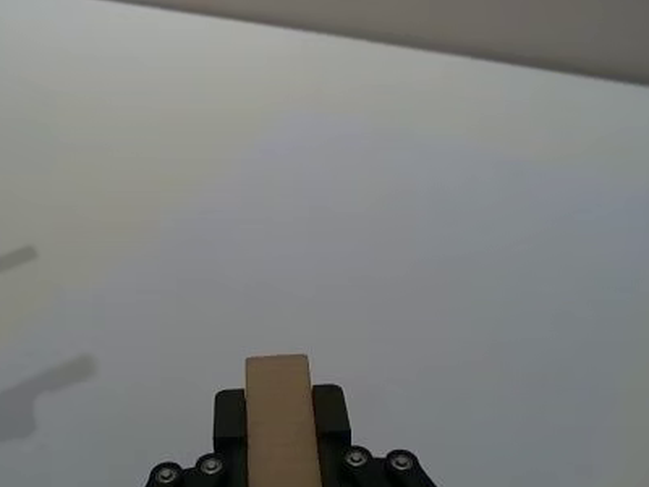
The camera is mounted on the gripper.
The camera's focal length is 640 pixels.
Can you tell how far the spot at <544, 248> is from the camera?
It's 11.9 inches away.
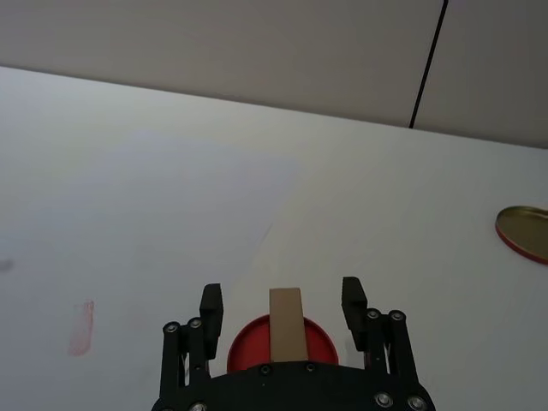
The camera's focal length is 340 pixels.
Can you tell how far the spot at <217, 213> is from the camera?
It's 12.3 inches away.
